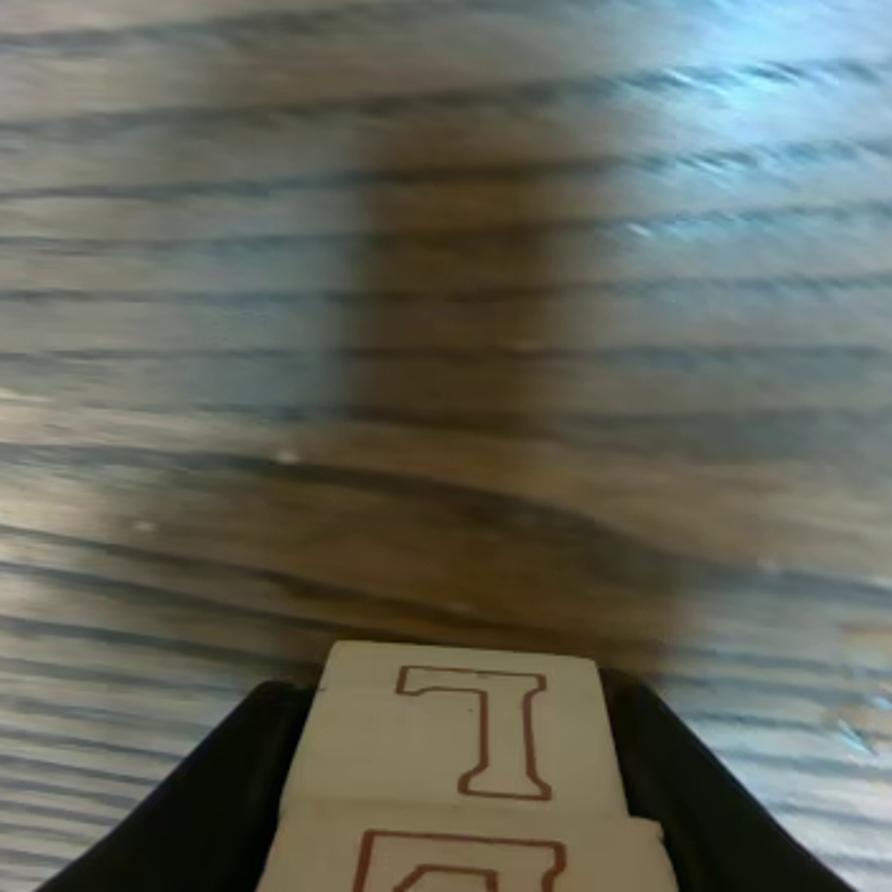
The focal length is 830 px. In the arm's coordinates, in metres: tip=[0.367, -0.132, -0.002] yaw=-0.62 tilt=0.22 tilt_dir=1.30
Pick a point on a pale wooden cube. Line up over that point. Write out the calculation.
Pale wooden cube: at (446, 725)
Where the gripper would land: (428, 708)
Gap right in the image ≈ 0.003 m
Gap up in the image ≈ 0.008 m, ignoring height (the point only appears below the landing spot because of the viewpoint)
Image right, in the arm's axes = (cos(yaw), sin(yaw)) = (cos(-0.62), sin(-0.62)) = (0.814, -0.581)
Image up, in the arm's axes = (-sin(yaw), cos(yaw)) = (0.581, 0.814)
Move = gap right × image right + gap up × image up = 0.003 × (0.814, -0.581) + 0.008 × (0.581, 0.814) = (0.007, 0.005) m
Goal = tip + move = (0.367, -0.132) + (0.007, 0.005) = (0.374, -0.127) m
Distance to move = √(0.007² + 0.005²) = 0.009 m
Already lined up (within 0.02 m)? 0.009 < 0.02, so yes
